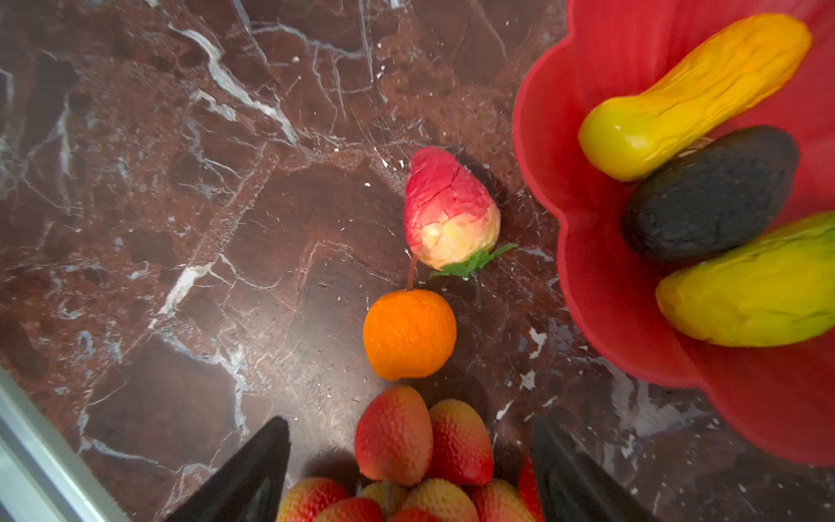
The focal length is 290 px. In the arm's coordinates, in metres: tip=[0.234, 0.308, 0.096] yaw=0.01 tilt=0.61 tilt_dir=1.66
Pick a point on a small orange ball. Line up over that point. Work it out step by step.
Small orange ball: at (410, 332)
Where the gripper would land: (409, 390)
Offset right in the picture ~ 0.001 m
Offset up in the picture ~ 0.025 m
Picture right, in the arm's axes = (cos(yaw), sin(yaw)) = (cos(0.01), sin(0.01)) = (1.000, 0.010)
Picture up, in the arm's axes = (-sin(yaw), cos(yaw)) = (-0.010, 1.000)
Move = offset right * picture right + offset up * picture up = 0.001 * (1.000, 0.010) + 0.025 * (-0.010, 1.000) = (0.001, 0.025) m
New position = tip + move = (0.234, 0.308) + (0.001, 0.025) = (0.235, 0.333) m
Length of the move = sqrt(0.001**2 + 0.025**2) = 0.025 m
Lined up already (within 0.02 m)? 0.025 >= 0.02, so no
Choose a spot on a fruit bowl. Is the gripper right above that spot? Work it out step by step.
Fruit bowl: at (584, 200)
Where the gripper would land: (409, 390)
Offset right in the picture ~ 0.106 m
Offset up in the picture ~ 0.095 m
Picture right, in the arm's axes = (cos(yaw), sin(yaw)) = (cos(0.01), sin(0.01)) = (1.000, 0.010)
Picture up, in the arm's axes = (-sin(yaw), cos(yaw)) = (-0.010, 1.000)
Move = offset right * picture right + offset up * picture up = 0.106 * (1.000, 0.010) + 0.095 * (-0.010, 1.000) = (0.105, 0.096) m
New position = tip + move = (0.234, 0.308) + (0.105, 0.096) = (0.339, 0.404) m
Length of the move = sqrt(0.105**2 + 0.096**2) = 0.142 m
Lined up (within 0.02 m)? 0.142 >= 0.02, so no
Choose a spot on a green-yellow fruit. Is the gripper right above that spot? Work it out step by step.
Green-yellow fruit: at (755, 298)
Where the gripper would land: (409, 390)
Offset right in the picture ~ 0.152 m
Offset up in the picture ~ 0.039 m
Picture right, in the arm's axes = (cos(yaw), sin(yaw)) = (cos(0.01), sin(0.01)) = (1.000, 0.010)
Picture up, in the arm's axes = (-sin(yaw), cos(yaw)) = (-0.010, 1.000)
Move = offset right * picture right + offset up * picture up = 0.152 * (1.000, 0.010) + 0.039 * (-0.010, 1.000) = (0.152, 0.041) m
New position = tip + move = (0.234, 0.308) + (0.152, 0.041) = (0.386, 0.349) m
Length of the move = sqrt(0.152**2 + 0.041**2) = 0.157 m
Lined up (within 0.02 m)? 0.157 >= 0.02, so no
